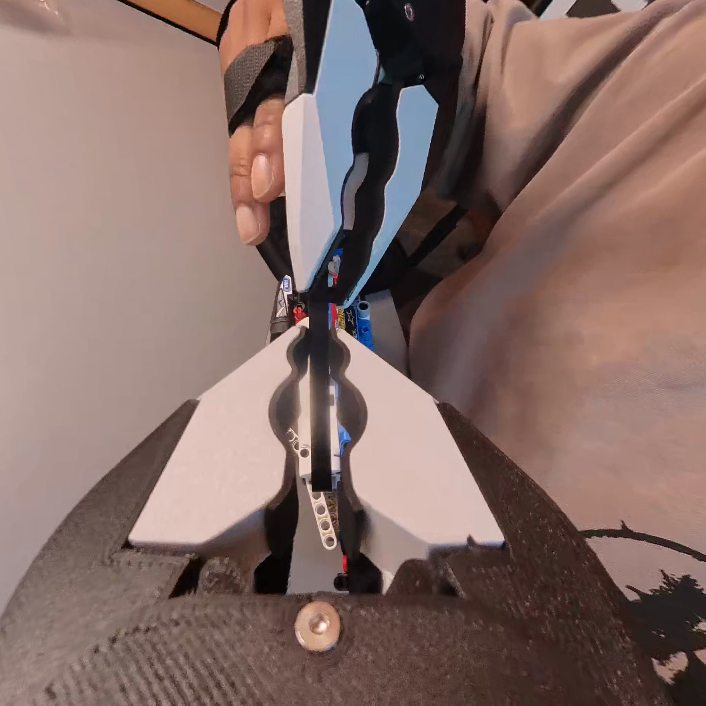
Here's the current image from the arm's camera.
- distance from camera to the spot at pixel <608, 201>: 30 cm
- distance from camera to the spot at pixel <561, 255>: 31 cm
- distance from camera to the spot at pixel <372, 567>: 19 cm
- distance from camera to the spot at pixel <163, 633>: 5 cm
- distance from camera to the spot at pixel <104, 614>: 5 cm
